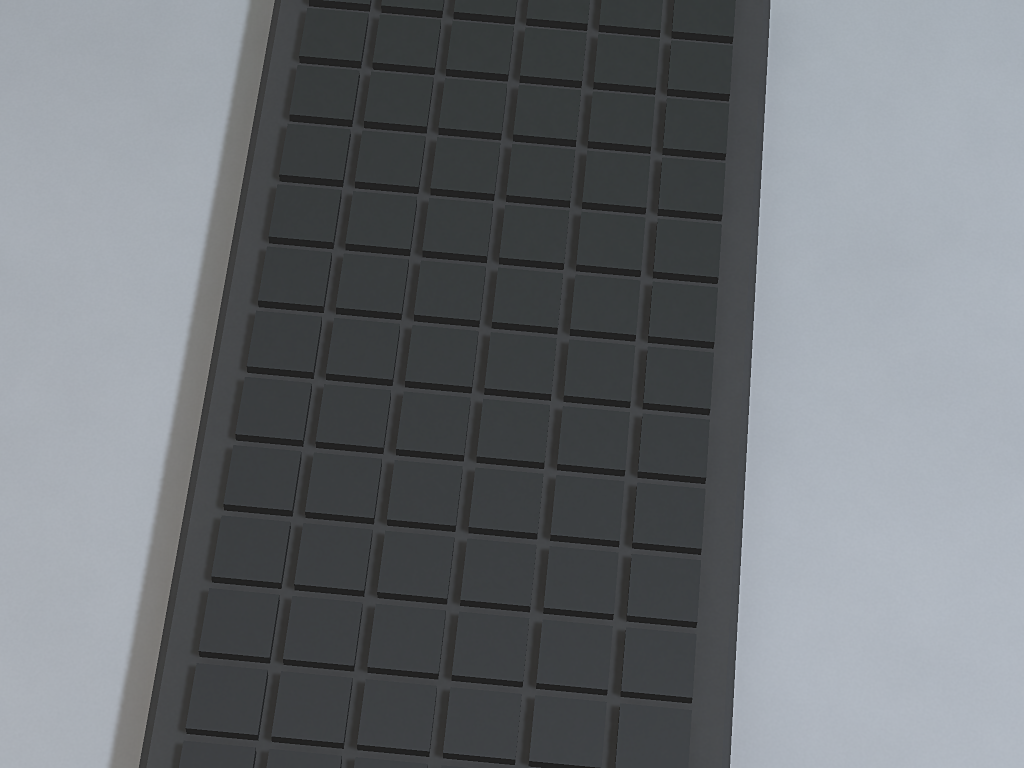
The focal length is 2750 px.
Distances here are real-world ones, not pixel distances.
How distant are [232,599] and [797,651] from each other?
5.17 inches

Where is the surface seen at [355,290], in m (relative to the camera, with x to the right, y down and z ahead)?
(-0.038, -0.023, 0.669)

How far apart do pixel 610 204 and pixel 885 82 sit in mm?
94

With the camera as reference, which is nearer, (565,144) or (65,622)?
(65,622)

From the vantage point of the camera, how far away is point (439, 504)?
2.093 feet

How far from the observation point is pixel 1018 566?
25.71 inches

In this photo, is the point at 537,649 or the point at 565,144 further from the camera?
the point at 565,144

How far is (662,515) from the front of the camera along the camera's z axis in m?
0.64

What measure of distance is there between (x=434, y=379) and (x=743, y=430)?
0.07 meters

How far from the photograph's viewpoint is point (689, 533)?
2.086 ft

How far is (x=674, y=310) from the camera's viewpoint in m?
0.67

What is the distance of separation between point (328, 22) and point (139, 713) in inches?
7.61

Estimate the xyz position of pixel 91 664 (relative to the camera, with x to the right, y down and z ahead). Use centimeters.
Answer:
(-9.7, 6.4, 63.3)

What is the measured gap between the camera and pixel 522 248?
67.7cm

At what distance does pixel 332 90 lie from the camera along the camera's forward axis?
70.1 centimetres

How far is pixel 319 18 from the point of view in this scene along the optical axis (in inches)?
28.10

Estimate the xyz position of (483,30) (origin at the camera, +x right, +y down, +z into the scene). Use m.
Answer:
(-0.007, -0.092, 0.713)

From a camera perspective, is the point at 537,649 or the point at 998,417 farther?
the point at 998,417

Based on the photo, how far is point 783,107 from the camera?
72.4 centimetres

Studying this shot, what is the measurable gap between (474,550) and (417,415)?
0.04 m
